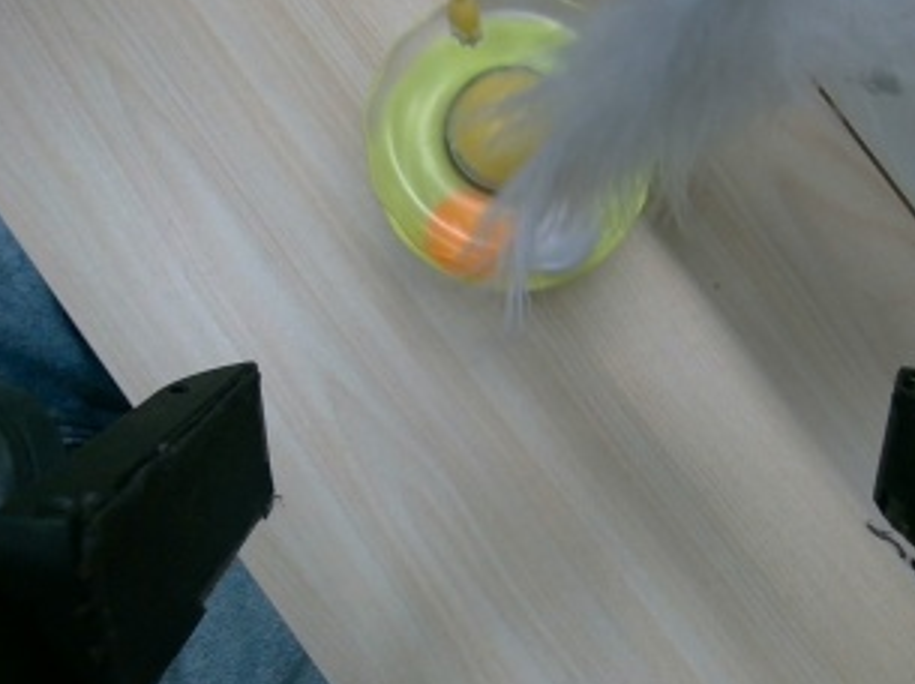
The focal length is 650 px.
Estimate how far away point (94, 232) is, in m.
0.242
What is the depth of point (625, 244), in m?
0.237
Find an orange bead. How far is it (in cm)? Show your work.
Pixel: (466, 244)
Edge pixels: (438, 206), (497, 266)
Size in the image = sqrt((497 - 438)^2 + (266 - 206)^2) = 84 px
True size ≈ 2.4 cm
Depth = focal length * true size / size in the image = 650 * 2.4 / 84 = 18.6 cm
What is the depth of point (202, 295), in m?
0.240
